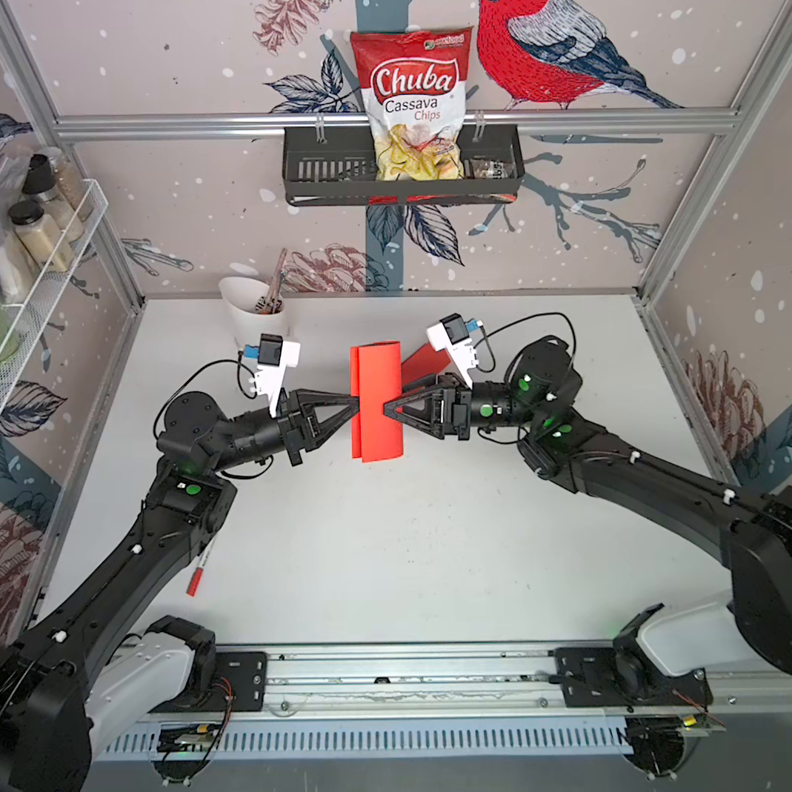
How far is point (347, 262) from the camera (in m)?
1.236
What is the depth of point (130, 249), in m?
1.185
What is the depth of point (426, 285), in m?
1.267
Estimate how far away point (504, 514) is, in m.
0.913
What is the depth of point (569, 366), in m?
0.611
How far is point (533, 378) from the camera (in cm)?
60.3
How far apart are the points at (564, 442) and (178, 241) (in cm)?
91.0
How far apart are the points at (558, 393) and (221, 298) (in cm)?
64.8
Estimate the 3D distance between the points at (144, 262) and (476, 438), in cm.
87.4
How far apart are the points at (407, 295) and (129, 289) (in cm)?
64.3
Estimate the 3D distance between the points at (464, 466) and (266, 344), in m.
0.512
